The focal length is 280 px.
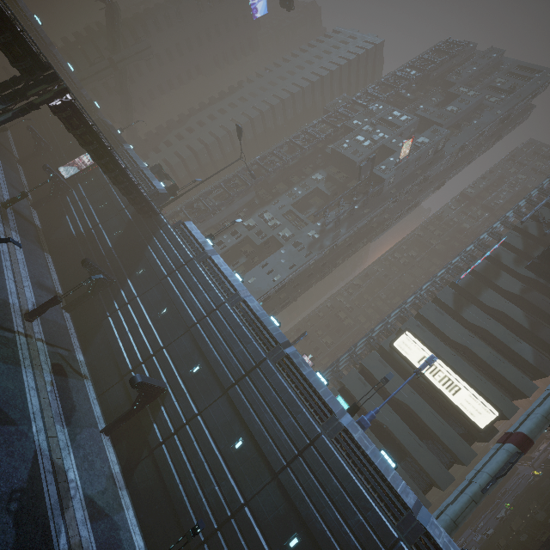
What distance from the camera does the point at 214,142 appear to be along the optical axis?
59938mm

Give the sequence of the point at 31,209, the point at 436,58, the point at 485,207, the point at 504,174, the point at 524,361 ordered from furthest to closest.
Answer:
the point at 504,174
the point at 485,207
the point at 436,58
the point at 31,209
the point at 524,361

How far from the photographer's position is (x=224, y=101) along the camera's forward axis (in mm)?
67188

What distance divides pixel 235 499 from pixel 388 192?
144 ft

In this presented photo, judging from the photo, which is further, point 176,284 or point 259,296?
point 259,296

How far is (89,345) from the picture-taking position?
76.6 ft

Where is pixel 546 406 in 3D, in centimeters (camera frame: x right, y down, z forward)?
(1807, 879, 1833)

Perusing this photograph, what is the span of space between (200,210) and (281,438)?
39.2 m

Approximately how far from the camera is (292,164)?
163 ft

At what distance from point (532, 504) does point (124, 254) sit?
56.0 m

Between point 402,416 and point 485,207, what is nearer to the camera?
point 402,416

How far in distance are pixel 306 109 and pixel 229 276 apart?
62274 millimetres

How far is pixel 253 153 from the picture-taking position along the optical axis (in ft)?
223

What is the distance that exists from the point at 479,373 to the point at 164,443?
30.6 metres

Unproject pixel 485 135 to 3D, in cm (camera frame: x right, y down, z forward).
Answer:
(3944, -2610, 5141)

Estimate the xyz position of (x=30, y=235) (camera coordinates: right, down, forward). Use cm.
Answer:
(-2544, -416, 2861)

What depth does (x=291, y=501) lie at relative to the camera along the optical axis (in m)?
16.0

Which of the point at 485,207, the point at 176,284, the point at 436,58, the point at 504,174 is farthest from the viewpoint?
the point at 504,174

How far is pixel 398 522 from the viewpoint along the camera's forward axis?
15.0 metres

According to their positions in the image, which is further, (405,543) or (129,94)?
(129,94)

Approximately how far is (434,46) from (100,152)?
236 feet

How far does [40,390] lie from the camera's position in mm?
16688

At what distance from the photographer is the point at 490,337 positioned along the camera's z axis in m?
29.7
